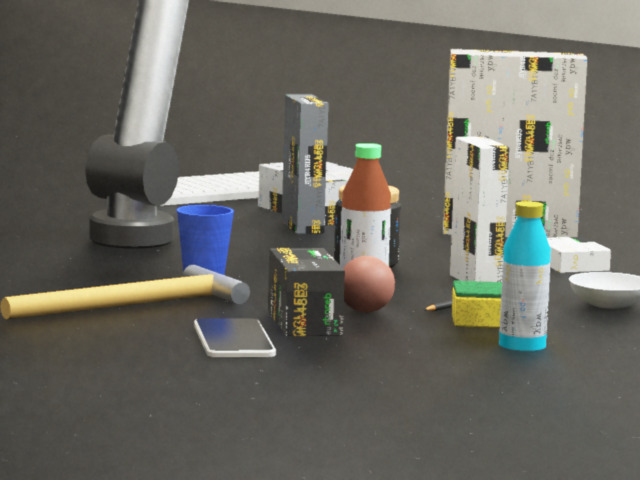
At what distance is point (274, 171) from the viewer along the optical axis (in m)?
3.354

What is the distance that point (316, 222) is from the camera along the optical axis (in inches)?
126.27

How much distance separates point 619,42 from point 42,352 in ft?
11.067

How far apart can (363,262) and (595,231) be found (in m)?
0.663

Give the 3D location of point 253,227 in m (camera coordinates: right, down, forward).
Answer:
(-0.093, -0.017, 3.239)

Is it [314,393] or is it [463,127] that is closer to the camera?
[314,393]

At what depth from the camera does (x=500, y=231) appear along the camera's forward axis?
2.886m

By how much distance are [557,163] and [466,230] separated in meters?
0.342

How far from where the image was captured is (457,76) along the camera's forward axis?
3186mm

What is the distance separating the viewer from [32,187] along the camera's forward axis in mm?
3492

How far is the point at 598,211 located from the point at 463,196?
580 millimetres

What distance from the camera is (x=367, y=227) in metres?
2.782

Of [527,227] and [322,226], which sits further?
[322,226]

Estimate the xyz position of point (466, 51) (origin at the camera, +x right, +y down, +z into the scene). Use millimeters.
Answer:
(202, -260, 3212)

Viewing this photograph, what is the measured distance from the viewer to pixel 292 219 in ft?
10.576

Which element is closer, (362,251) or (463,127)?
(362,251)

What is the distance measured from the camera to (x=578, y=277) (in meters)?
2.853
